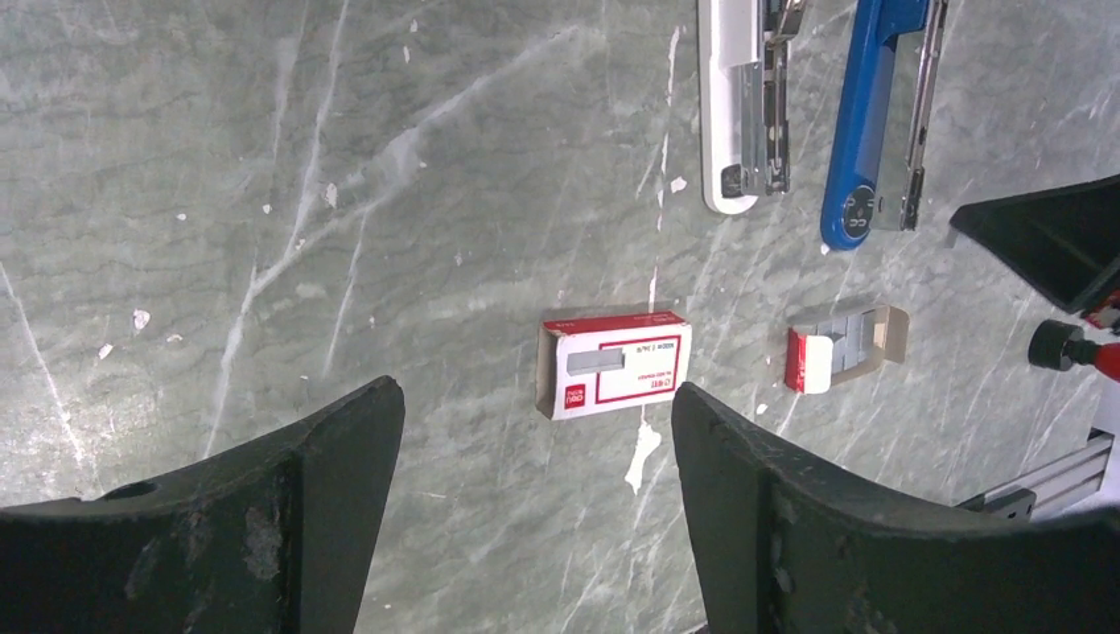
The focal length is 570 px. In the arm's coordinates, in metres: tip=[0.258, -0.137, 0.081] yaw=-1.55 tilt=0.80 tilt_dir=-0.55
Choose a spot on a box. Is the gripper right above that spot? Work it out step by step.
Box: pixel (612, 359)
Where the gripper would land: (442, 322)
Gap right in the picture ≈ 0.068 m
Gap up in the picture ≈ -0.020 m
Picture right, in the arm's axes = (cos(yaw), sin(yaw)) = (cos(-1.55), sin(-1.55)) = (0.021, -1.000)
Picture up, in the arm's axes = (-sin(yaw), cos(yaw)) = (1.000, 0.021)
Move = gap right × picture right + gap up × picture up = 0.068 × (0.021, -1.000) + (-0.020) × (1.000, 0.021) = (-0.019, -0.068) m
Goal = tip + move = (0.258, -0.137) + (-0.019, -0.068) = (0.239, -0.205) m
Distance to move = √((-0.019)² + (-0.068)²) = 0.071 m
Lined up (within 0.02 m)? 0.071 ≥ 0.02, so no
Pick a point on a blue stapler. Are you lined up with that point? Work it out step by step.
Blue stapler: pixel (865, 208)
Where the gripper would land: (442, 322)
Gap right in the picture ≈ 0.230 m
Gap up in the picture ≈ 0.040 m
Picture right, in the arm's axes = (cos(yaw), sin(yaw)) = (cos(-1.55), sin(-1.55)) = (0.021, -1.000)
Picture up, in the arm's axes = (-sin(yaw), cos(yaw)) = (1.000, 0.021)
Move = gap right × picture right + gap up × picture up = 0.230 × (0.021, -1.000) + 0.040 × (1.000, 0.021) = (0.045, -0.229) m
Goal = tip + move = (0.258, -0.137) + (0.045, -0.229) = (0.303, -0.366) m
Distance to move = √(0.045² + (-0.229)²) = 0.233 m
Lined up (within 0.02 m)? 0.233 ≥ 0.02, so no
